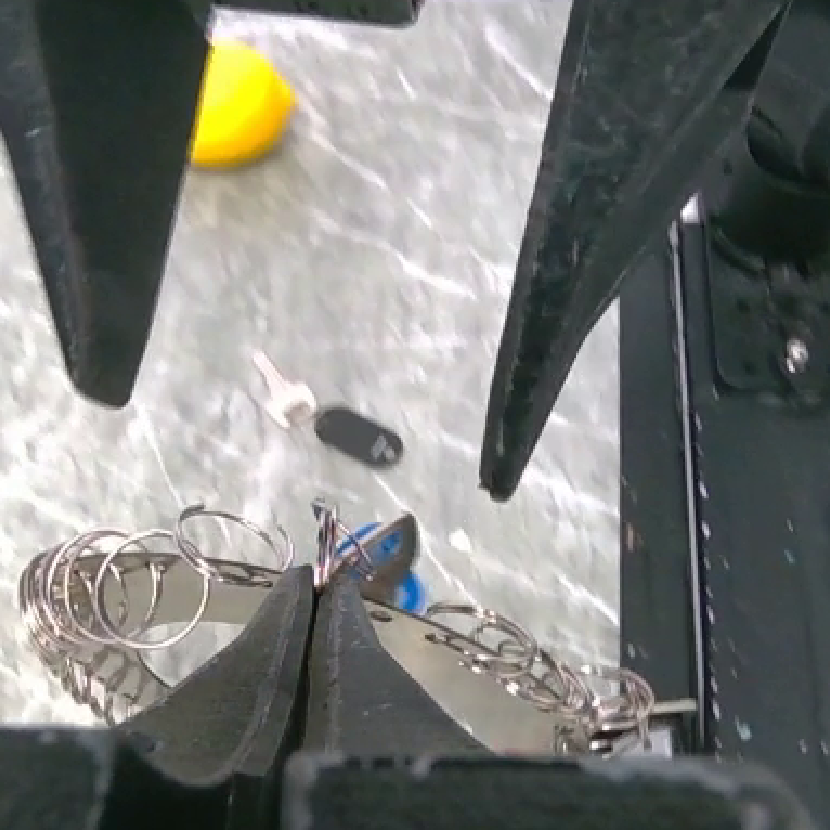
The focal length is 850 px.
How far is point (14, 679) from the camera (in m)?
0.387
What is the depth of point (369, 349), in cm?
45.6
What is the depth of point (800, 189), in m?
0.395
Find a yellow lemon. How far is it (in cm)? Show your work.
Position in the image: (245, 98)
Endpoints: (234, 165), (255, 52)
Apparent size = √((255 − 234)² + (165 − 52)²) = 115 px
True size ≈ 6.5 cm
Distance from the camera = focal length × true size ÷ apparent size = 850 × 6.5 ÷ 115 = 48.0 cm
